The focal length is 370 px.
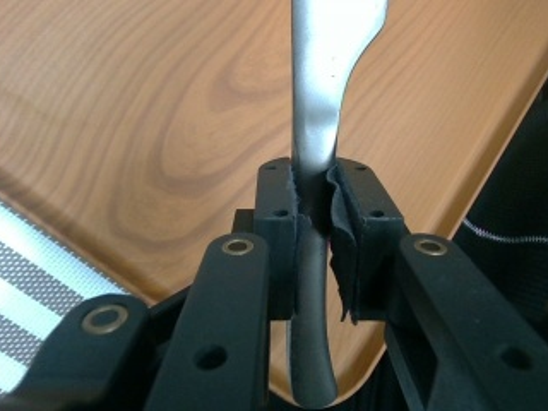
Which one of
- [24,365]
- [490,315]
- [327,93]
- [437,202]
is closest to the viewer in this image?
[490,315]

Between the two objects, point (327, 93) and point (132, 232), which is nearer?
point (327, 93)

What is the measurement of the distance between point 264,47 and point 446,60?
0.397 ft

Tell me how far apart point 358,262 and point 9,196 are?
14.6 cm

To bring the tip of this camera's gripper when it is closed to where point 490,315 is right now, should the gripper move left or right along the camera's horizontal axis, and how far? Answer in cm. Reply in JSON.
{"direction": "right", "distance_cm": 2.6}

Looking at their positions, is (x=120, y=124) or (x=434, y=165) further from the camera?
(x=434, y=165)

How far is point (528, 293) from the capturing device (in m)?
0.23

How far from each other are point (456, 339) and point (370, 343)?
0.17 m

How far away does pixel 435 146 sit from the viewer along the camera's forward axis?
227 millimetres

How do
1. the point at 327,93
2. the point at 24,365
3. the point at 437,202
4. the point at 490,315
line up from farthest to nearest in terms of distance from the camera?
the point at 437,202, the point at 24,365, the point at 327,93, the point at 490,315

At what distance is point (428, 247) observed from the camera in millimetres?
77

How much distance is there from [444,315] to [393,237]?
0.084 ft

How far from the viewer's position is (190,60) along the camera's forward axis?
0.18 meters

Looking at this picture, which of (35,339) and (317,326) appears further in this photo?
(35,339)

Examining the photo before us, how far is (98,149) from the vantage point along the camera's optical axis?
167 millimetres

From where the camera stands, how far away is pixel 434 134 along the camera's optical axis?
22.7 cm

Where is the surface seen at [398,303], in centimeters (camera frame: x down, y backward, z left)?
(2.1, -7.8, -2.6)

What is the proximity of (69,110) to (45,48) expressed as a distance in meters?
0.03

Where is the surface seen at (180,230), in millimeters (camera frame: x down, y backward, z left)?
(12, -178, 44)

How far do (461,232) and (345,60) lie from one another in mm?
240

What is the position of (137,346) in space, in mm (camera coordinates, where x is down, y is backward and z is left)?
(22, -57, 21)

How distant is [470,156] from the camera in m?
0.23

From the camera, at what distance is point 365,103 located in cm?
21.3

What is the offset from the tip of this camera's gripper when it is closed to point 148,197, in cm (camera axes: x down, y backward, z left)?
(0.1, -6.6, 6.6)

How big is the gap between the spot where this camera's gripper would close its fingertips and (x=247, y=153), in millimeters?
88

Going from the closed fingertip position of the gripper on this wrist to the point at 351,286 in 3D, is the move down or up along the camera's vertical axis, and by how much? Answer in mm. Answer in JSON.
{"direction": "down", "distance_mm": 23}

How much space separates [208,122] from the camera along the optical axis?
18.4cm
